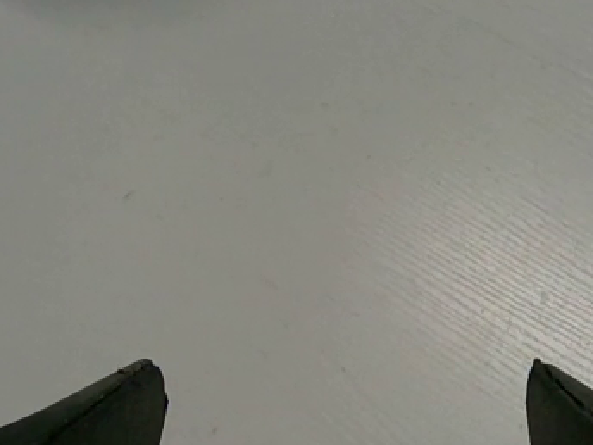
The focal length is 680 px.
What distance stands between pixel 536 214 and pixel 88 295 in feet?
0.798

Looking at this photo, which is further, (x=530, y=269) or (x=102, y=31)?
(x=102, y=31)

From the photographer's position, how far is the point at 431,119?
1.151 feet

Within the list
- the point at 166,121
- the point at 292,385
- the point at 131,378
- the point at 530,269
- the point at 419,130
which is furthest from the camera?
the point at 166,121

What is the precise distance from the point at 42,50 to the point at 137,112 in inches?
3.51

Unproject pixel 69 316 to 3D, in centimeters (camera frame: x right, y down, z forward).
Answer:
(-12.4, 5.3, 38.4)

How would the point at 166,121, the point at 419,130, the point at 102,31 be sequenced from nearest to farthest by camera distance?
1. the point at 419,130
2. the point at 166,121
3. the point at 102,31

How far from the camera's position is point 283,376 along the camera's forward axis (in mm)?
330

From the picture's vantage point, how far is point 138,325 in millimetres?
368

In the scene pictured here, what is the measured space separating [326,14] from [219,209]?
125mm

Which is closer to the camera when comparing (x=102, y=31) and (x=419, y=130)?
(x=419, y=130)

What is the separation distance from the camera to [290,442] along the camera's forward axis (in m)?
0.318

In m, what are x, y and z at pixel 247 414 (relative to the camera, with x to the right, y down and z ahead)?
(-0.024, 0.095, 0.330)

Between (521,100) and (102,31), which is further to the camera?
(102,31)

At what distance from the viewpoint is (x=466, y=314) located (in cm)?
31.0

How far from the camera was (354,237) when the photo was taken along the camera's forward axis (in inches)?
13.51

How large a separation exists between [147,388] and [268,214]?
0.228m

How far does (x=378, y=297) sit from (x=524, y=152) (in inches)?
3.99

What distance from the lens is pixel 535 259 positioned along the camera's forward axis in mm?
308

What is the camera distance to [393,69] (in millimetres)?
368

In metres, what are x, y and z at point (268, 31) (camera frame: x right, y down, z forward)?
(-0.015, -0.107, 0.404)

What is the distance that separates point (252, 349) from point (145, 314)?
0.216 ft

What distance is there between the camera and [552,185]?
31.7 cm
